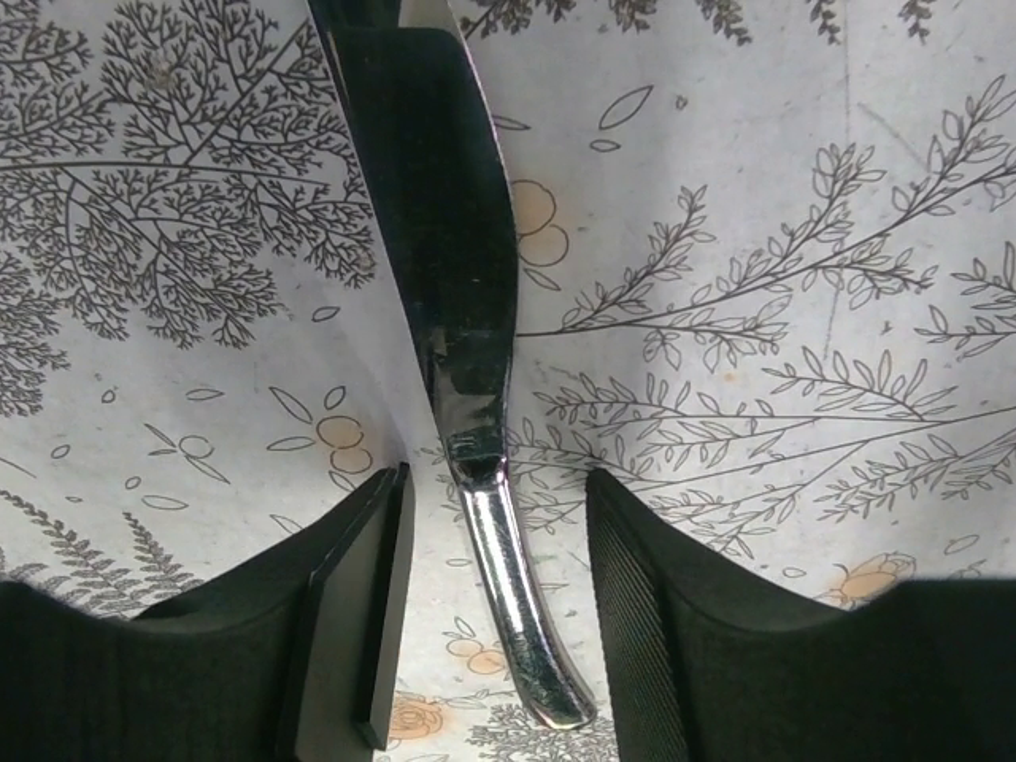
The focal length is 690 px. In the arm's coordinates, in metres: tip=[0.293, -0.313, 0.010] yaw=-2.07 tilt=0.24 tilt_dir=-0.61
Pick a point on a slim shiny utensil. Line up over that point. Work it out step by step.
Slim shiny utensil: pixel (415, 107)
Spot straight below the gripper: (494, 474)
Error right in the image ~ -0.012 m
Error up in the image ~ 0.078 m
Image right, in the arm's axes = (cos(yaw), sin(yaw)) = (cos(-2.07), sin(-2.07)) = (-0.479, -0.878)
Image up, in the arm's axes = (-sin(yaw), cos(yaw)) = (0.878, -0.479)
Move = error right * image right + error up * image up = -0.012 * (-0.479, -0.878) + 0.078 * (0.878, -0.479) = (0.074, -0.027) m
New position = tip + move = (0.293, -0.313) + (0.074, -0.027) = (0.367, -0.340) m
Distance to move = sqrt(0.074**2 + (-0.027)**2) = 0.079 m
Already lined up (within 0.02 m)? 0.079 >= 0.02, so no
